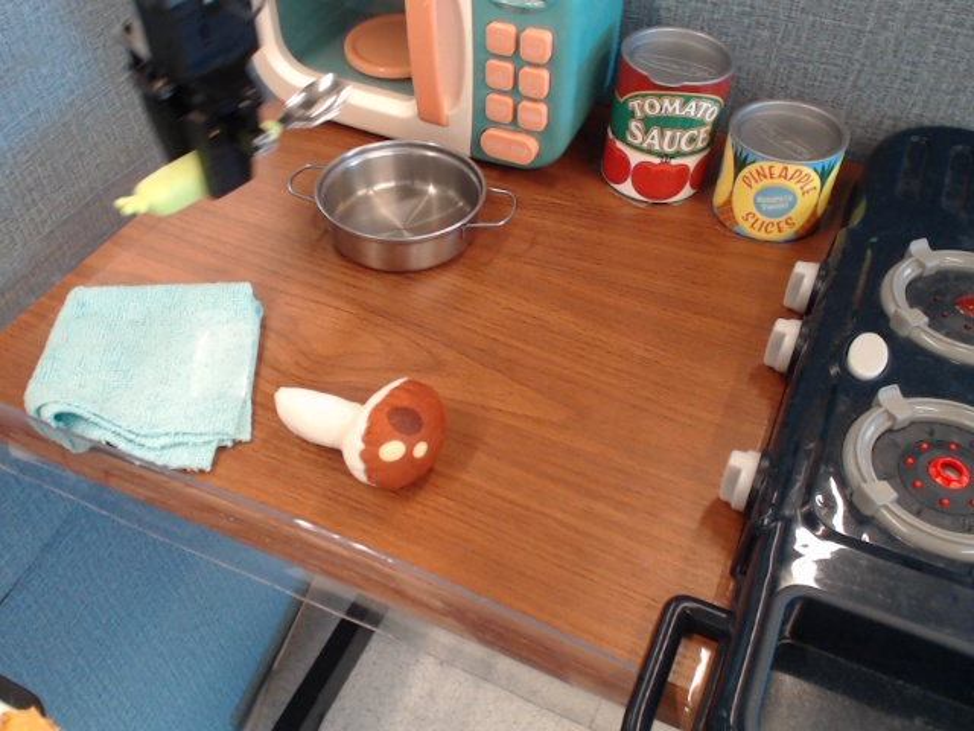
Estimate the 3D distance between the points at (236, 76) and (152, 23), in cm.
4.1
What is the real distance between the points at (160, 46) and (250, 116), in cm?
5.2
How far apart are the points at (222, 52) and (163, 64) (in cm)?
2.8
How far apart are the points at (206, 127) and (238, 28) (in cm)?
4.9
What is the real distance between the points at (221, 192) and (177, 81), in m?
0.059
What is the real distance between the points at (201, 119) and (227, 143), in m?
0.017
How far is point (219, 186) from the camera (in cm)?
46.3
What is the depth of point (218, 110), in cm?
43.3
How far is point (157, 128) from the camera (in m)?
0.468
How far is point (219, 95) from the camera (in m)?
0.420
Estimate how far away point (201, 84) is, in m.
0.426
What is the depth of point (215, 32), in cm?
42.5
